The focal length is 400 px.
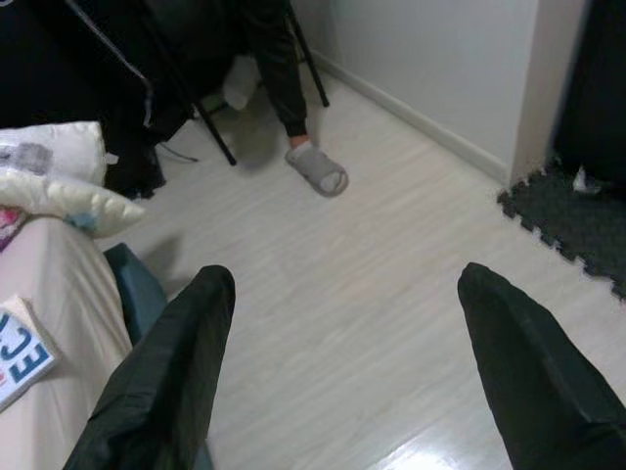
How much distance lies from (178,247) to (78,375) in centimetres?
68.4

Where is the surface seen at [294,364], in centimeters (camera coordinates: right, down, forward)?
(-4.2, 27.2, 84.9)

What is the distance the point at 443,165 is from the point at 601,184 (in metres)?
0.360

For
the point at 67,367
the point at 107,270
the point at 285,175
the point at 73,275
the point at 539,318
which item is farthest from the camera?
the point at 285,175

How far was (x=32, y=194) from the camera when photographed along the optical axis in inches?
26.55

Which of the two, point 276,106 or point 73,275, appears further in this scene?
point 276,106

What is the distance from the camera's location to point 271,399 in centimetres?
81.6

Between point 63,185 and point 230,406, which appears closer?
point 63,185

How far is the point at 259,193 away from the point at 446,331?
675 mm

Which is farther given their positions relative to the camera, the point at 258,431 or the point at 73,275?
the point at 258,431

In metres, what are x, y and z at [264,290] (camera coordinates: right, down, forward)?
(-0.123, 0.135, 0.988)

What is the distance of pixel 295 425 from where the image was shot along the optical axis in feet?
2.532

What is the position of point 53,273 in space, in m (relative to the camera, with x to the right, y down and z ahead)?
(-0.392, 0.058, 0.604)

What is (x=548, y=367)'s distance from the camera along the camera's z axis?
0.223 ft

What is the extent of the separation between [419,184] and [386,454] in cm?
65.4

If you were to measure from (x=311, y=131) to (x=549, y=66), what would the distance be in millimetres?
748

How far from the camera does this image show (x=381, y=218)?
1034 mm

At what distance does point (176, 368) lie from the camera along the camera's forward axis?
0.066 m

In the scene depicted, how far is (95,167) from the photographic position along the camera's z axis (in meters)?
0.790

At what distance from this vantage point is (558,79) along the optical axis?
787mm

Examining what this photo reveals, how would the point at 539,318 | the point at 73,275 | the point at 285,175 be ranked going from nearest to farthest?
1. the point at 539,318
2. the point at 73,275
3. the point at 285,175

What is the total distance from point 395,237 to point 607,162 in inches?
18.35

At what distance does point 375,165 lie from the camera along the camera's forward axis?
116.4 centimetres
